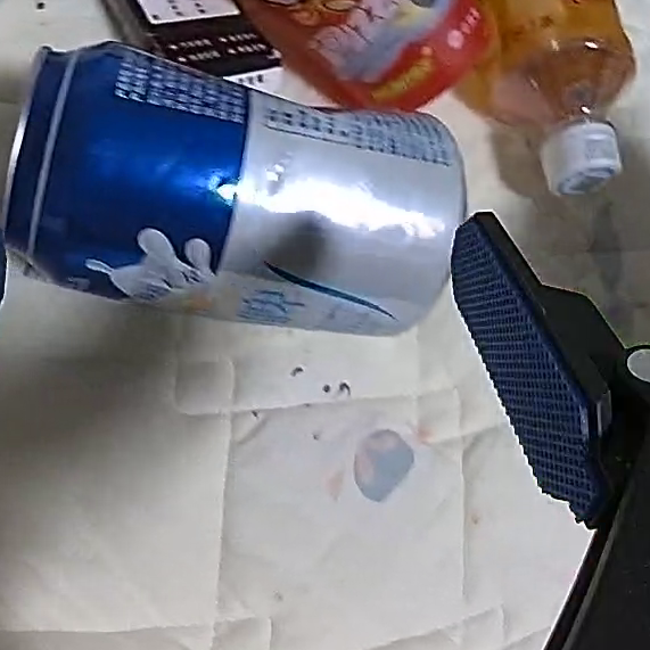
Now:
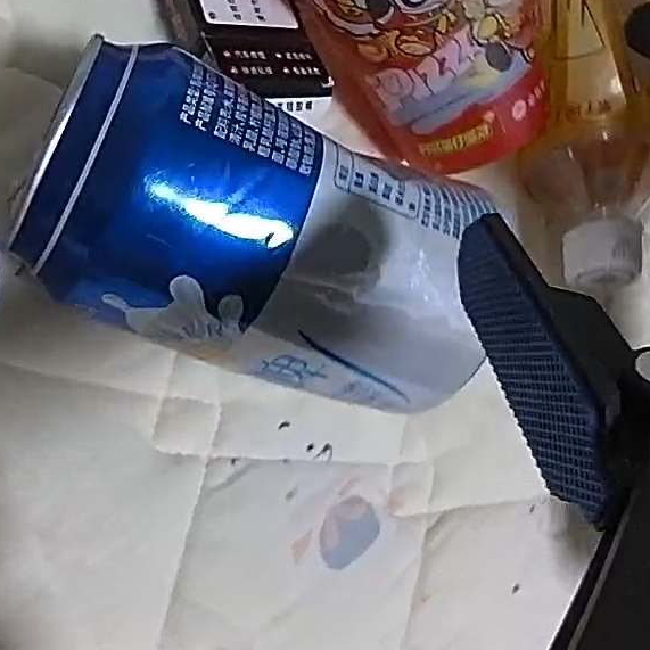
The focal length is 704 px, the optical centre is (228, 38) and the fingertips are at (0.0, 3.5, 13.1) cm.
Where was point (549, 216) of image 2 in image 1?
[526, 137]
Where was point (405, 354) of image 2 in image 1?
[374, 270]
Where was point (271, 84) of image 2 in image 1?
[220, 65]
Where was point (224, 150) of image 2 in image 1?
[161, 115]
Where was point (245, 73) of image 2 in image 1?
[193, 60]
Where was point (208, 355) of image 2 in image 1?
[197, 306]
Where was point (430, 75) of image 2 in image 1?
[362, 25]
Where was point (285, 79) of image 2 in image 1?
[232, 58]
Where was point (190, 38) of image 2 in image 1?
[140, 40]
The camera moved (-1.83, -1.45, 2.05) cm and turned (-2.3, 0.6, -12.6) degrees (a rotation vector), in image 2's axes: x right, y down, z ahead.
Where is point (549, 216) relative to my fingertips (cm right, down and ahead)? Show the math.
Same point in image 1: (526, 137)
Lens distortion: too large to triangulate
Depth ~ 24.3 cm
Right of the camera ~ 12.3 cm
Down from the camera ~ 6.8 cm
From the fingertips = (right, down, depth) - fingertips = (12.3, 6.8, 24.3) - (0.0, 3.5, 13.1) = (12.3, 3.3, 11.2) cm
Is that point where the fingertips would close? no
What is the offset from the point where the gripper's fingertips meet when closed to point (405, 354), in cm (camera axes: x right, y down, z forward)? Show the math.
Same point in image 1: (374, 270)
Lens distortion: too large to triangulate
Depth ~ 13.7 cm
Right of the camera ~ 3.8 cm
Down from the camera ~ 6.8 cm
From the fingertips = (right, down, depth) - fingertips = (3.8, 6.8, 13.7) - (0.0, 3.5, 13.1) = (3.8, 3.3, 0.6) cm
Is that point where the fingertips would close? no
